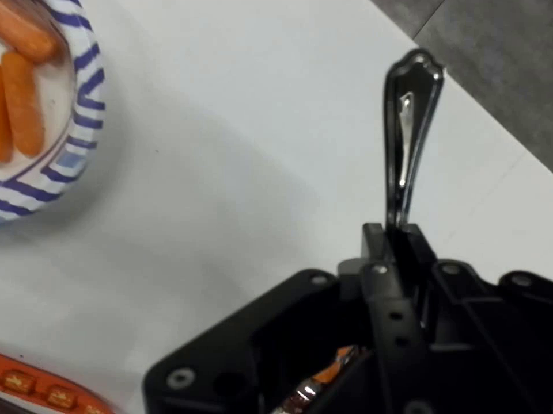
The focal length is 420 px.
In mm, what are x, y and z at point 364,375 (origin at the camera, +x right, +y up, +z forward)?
(18, -35, 85)

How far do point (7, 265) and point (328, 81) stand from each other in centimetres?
22.3

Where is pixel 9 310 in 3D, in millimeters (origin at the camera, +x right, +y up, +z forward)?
(-166, -65, 281)

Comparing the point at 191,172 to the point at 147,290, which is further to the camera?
the point at 147,290

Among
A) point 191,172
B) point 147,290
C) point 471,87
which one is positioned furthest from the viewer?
point 471,87

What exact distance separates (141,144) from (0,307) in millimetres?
140

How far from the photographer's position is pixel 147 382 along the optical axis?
0.274 ft

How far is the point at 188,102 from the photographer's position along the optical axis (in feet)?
0.80

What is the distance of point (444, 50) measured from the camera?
3.478 ft

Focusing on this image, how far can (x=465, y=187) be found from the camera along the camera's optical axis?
27.0 cm

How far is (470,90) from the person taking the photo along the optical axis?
1092 mm

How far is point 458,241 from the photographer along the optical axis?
28.2 centimetres

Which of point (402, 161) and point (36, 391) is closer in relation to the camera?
point (402, 161)

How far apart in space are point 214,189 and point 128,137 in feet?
0.18

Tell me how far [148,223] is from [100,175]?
0.04 meters

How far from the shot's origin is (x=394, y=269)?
0.416 feet

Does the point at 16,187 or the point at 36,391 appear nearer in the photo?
the point at 16,187

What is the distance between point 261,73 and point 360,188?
3.61 inches

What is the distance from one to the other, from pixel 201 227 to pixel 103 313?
0.09 m

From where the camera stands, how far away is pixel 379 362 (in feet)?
0.26

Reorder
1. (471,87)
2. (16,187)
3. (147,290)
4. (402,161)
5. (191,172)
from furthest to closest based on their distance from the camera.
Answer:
1. (471,87)
2. (147,290)
3. (191,172)
4. (16,187)
5. (402,161)

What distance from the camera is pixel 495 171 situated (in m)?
0.27

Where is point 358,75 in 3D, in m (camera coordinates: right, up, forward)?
(0.048, 0.077, 0.243)
